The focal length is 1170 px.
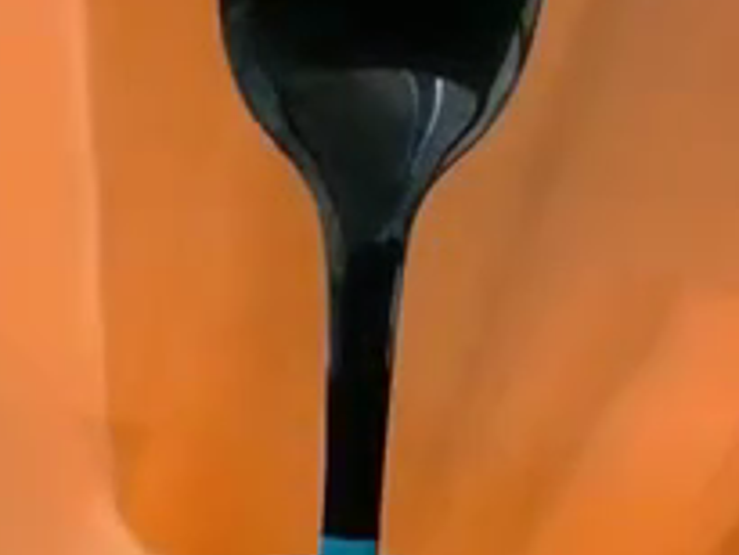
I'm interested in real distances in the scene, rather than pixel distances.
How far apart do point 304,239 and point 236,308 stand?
1.5cm

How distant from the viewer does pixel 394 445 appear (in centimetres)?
17.3

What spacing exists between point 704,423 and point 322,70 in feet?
0.314

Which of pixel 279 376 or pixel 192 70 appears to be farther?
pixel 279 376

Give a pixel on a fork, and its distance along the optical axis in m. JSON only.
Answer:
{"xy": [383, 91], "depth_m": 0.093}

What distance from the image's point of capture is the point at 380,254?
0.095m

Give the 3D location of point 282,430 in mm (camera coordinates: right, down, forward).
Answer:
(-13, 23, 172)

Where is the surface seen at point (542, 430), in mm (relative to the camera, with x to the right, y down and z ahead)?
(24, 22, 169)

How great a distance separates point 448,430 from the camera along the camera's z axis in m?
0.171

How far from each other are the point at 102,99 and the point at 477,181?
0.155 ft

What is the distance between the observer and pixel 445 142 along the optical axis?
9.4 centimetres

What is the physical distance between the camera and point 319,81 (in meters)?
0.093

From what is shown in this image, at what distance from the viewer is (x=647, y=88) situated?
0.461 ft

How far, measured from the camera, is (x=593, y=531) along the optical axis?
18.0cm

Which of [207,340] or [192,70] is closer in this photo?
[192,70]

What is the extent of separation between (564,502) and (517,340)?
3.1 centimetres

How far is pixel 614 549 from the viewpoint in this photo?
181 mm
